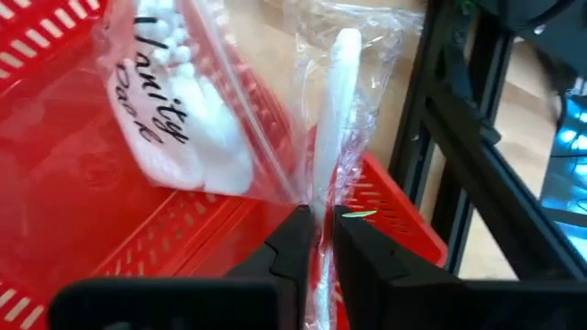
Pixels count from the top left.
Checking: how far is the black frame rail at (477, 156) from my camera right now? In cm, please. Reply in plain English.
The depth is 15.9 centimeters.
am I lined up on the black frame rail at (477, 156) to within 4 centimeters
no
